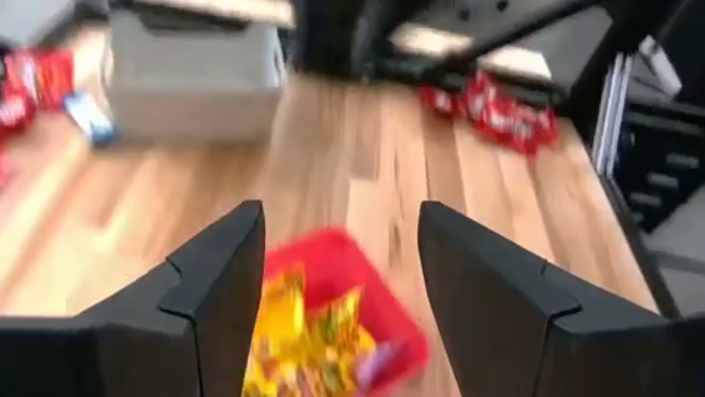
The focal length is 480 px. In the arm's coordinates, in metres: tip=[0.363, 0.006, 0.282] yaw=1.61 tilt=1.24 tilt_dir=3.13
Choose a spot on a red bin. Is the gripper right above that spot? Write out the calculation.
Red bin: at (396, 344)
Where the gripper would land: below the picture
Gap right in the picture ~ 0.092 m
Gap up in the picture ~ 0.105 m
Picture right, in the arm's axes = (cos(yaw), sin(yaw)) = (cos(1.61), sin(1.61)) = (-0.039, 0.999)
Picture up, in the arm's axes = (-sin(yaw), cos(yaw)) = (-0.999, -0.039)
Move = gap right * picture right + gap up * picture up = 0.092 * (-0.039, 0.999) + 0.105 * (-0.999, -0.039) = (-0.108, 0.088) m
New position = tip + move = (0.363, 0.006) + (-0.108, 0.088) = (0.255, 0.094) m
Length of the move = sqrt((-0.108)**2 + 0.088**2) = 0.139 m
Lined up (within 0.02 m)? 0.139 >= 0.02, so no
